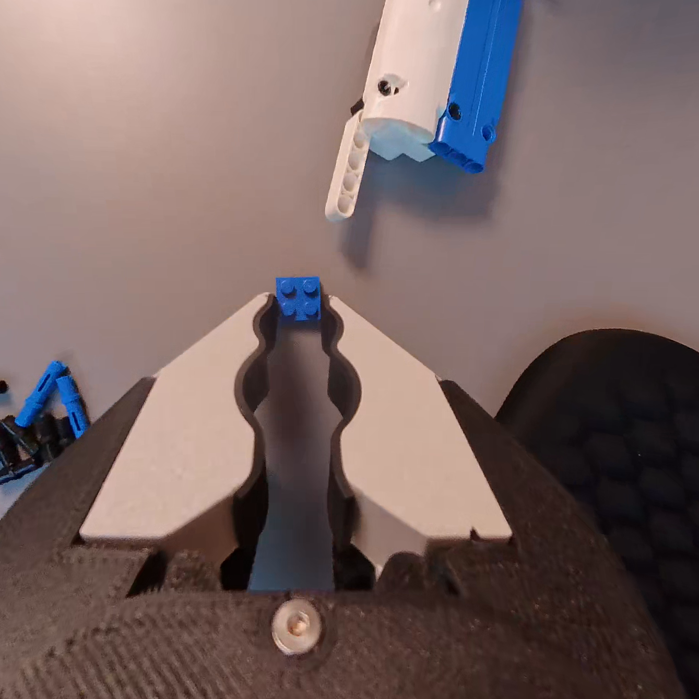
When you look at this photo, can you tell me which of the two, point [194, 510] or point [630, 58], is positioned farther away from the camera that took it?
1. point [630, 58] 2. point [194, 510]
1
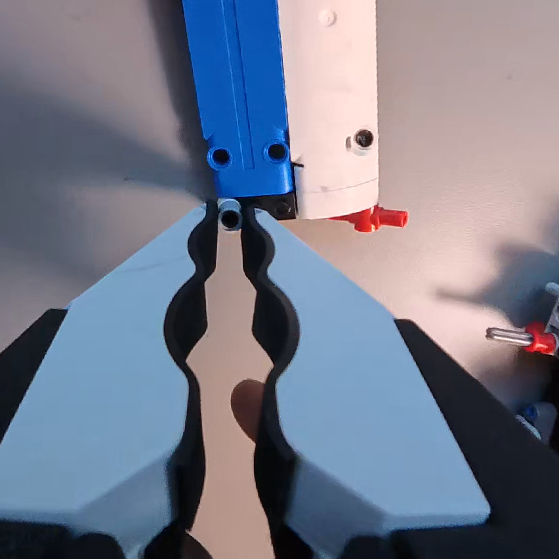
When you look at this photo, can you tell me which of the two, point [7, 504] or point [340, 124], is positioned farther away from the camera that took it?
1. point [340, 124] 2. point [7, 504]
1
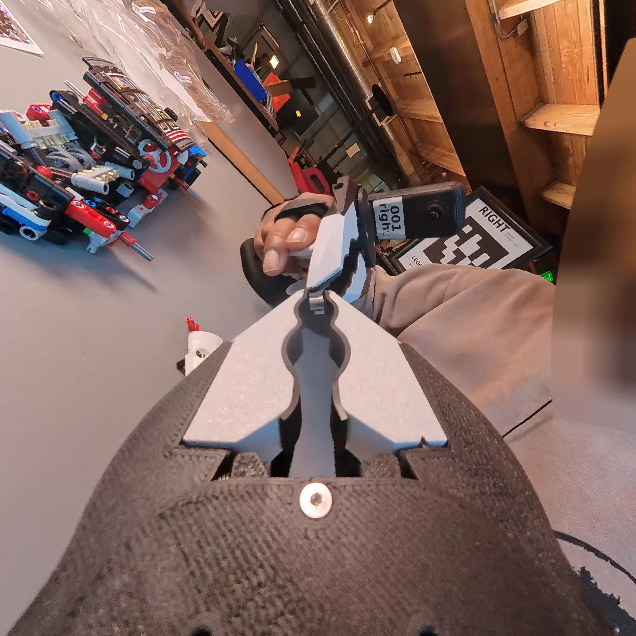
When you look at this photo, can you tell me which of the two, point [353, 326] or point [91, 59], is positioned farther away from the camera that took it?
1. point [353, 326] 2. point [91, 59]
2
